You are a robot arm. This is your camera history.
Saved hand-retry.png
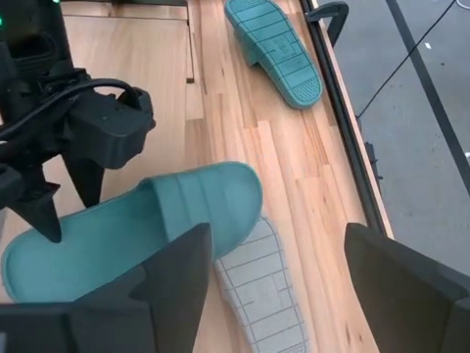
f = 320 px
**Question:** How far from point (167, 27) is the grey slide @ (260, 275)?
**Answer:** about 38.5 centimeters

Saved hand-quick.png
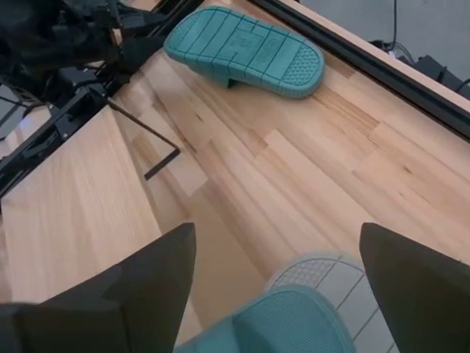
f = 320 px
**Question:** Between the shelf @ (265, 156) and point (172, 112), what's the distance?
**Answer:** about 20.8 centimeters

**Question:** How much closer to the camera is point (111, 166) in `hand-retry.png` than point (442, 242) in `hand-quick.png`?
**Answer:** 6.6 centimeters

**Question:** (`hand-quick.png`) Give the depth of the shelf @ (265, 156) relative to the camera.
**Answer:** about 44.3 centimeters

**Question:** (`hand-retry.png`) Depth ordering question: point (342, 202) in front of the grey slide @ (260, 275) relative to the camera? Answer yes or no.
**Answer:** no

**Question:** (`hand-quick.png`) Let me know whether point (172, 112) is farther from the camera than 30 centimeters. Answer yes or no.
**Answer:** yes

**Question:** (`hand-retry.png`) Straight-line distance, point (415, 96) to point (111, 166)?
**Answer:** about 185.5 centimeters

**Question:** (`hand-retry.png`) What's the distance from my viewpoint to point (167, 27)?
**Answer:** about 47.7 centimeters

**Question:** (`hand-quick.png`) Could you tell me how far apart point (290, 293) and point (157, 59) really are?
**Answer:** about 55.2 centimeters

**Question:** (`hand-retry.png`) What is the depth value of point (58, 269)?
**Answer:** about 30.0 centimeters

